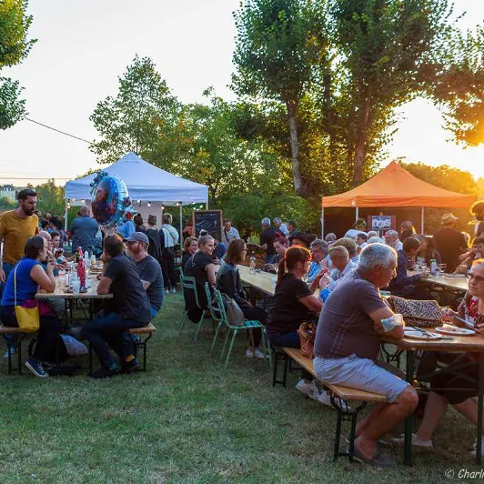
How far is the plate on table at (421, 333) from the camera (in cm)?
343.6
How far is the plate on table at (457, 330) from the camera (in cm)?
359.3
